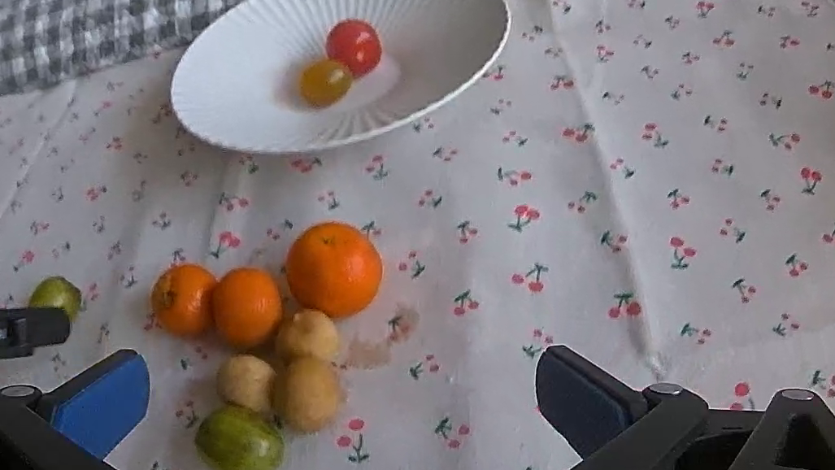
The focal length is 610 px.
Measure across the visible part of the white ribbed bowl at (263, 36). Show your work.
True span ~ 21.0 cm
Edge pixels: (171, 104), (507, 8)
Span in the image = sqrt((507 - 171)**2 + (104 - 8)**2) = 349 px
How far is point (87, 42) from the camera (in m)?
0.49
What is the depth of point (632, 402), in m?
0.09
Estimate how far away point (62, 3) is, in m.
0.51
